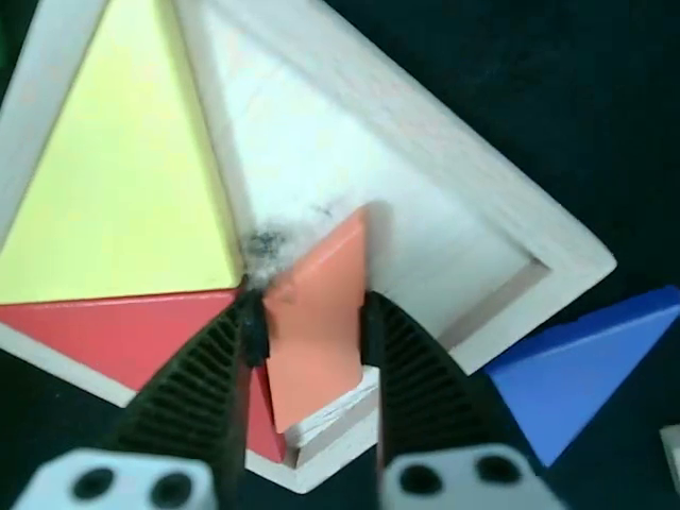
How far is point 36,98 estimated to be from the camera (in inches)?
3.90

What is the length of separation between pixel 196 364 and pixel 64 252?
0.049m

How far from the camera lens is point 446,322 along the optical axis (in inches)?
5.09

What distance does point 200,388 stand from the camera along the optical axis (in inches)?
3.71

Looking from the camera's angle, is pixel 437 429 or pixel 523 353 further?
pixel 523 353

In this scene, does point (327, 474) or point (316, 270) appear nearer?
point (316, 270)

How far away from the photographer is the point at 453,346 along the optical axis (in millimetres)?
128

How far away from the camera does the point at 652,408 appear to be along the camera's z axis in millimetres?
143

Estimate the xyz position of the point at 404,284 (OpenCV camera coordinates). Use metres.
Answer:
(0.018, 0.009, 0.123)

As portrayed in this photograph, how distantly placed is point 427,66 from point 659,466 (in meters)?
0.154

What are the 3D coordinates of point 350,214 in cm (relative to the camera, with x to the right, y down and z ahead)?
(0.4, -0.8, 11.3)

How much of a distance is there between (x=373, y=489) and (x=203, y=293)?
0.102 meters

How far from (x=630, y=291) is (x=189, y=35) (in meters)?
0.117

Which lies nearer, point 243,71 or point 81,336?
point 243,71

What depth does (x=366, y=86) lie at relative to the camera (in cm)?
9.3

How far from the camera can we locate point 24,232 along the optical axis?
0.382 ft

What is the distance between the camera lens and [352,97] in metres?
0.094

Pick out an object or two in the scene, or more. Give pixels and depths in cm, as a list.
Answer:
- dark-blue triangle (578, 361): 12.2 cm
